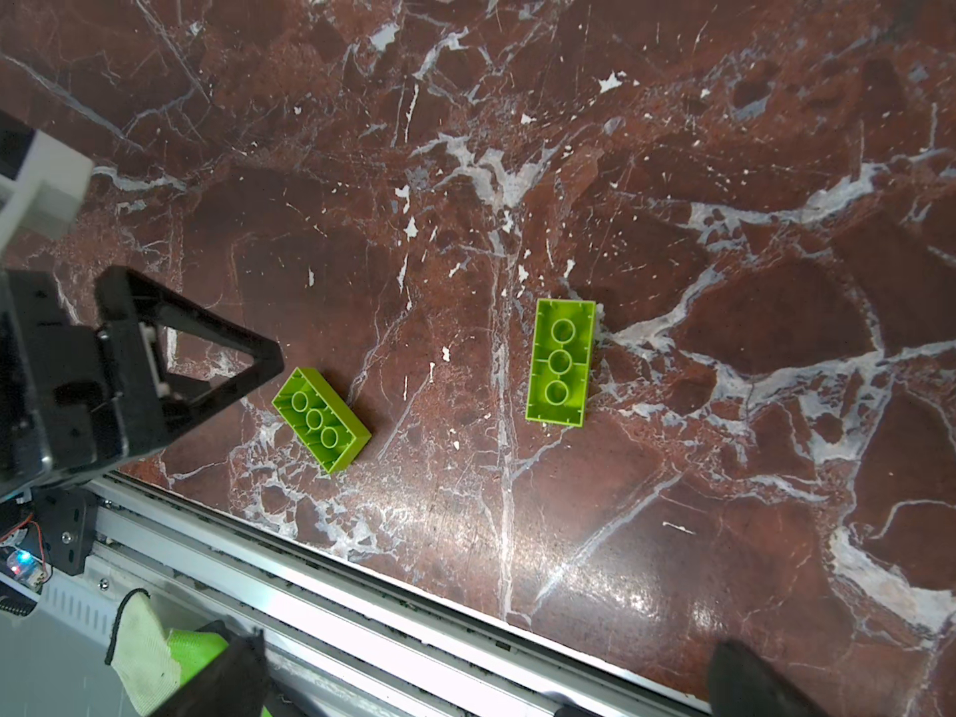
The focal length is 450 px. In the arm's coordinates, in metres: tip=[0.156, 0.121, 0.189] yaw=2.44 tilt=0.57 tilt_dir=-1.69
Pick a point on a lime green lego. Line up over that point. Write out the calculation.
Lime green lego: pixel (308, 403)
Going straight down, the gripper lands at: (578, 491)
Offset right in the image ≈ -0.175 m
Offset up in the image ≈ 0.050 m
Image right, in the arm's axes = (cos(yaw), sin(yaw)) = (cos(2.44), sin(2.44)) = (-0.764, 0.645)
Image up, in the arm's axes = (-sin(yaw), cos(yaw)) = (-0.645, -0.764)
Move = offset right × image right + offset up × image up = -0.175 × (-0.764, 0.645) + 0.050 × (-0.645, -0.764) = (0.101, -0.151) m
New position = tip + move = (0.156, 0.121) + (0.101, -0.151) = (0.257, -0.030) m
Distance to move = √(0.101² + (-0.151)²) = 0.182 m
Lined up to begin with (within 0.02 m)? 0.182 ≥ 0.02, so no
